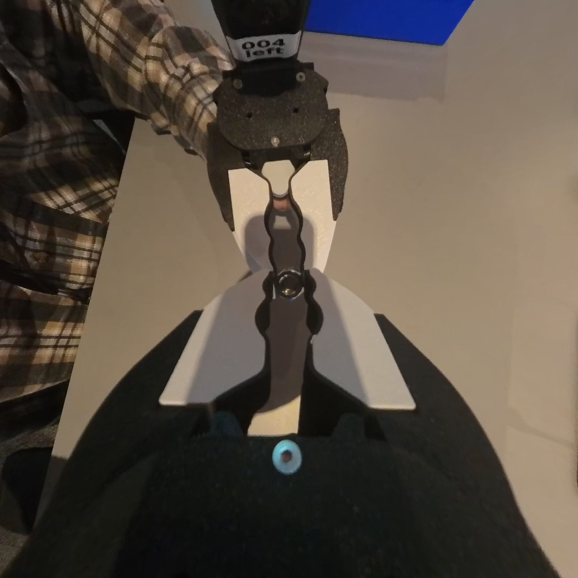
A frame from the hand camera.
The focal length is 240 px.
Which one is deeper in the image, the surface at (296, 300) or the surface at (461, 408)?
surface at (296, 300)

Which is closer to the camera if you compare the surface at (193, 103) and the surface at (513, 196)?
surface at (193, 103)

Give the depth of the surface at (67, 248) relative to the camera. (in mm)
273

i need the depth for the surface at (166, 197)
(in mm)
298

